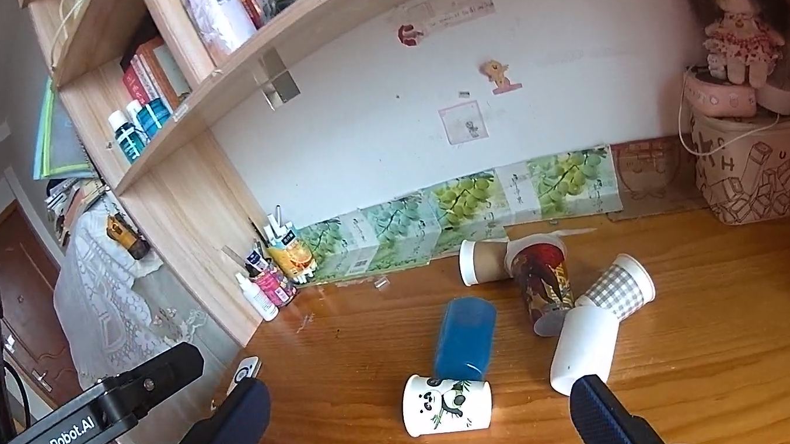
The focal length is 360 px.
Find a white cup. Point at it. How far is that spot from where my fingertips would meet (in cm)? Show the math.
Where the fingertips would meet: pixel (424, 374), depth ~ 12.9 cm
White cup: pixel (437, 406), depth ~ 36.0 cm
Ahead = object depth - fingertip depth = 36.0 - 12.9 = 23.1 cm
Right of the fingertips ~ 1.5 cm
Down from the fingertips ~ 10.1 cm
Straight-line distance = sqrt(ahead**2 + right**2 + down**2) = sqrt(23.1**2 + 1.5**2 + 10.1**2) = 25.3 cm
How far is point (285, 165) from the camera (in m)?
0.738
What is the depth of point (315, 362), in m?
0.597
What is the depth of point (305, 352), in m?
0.629
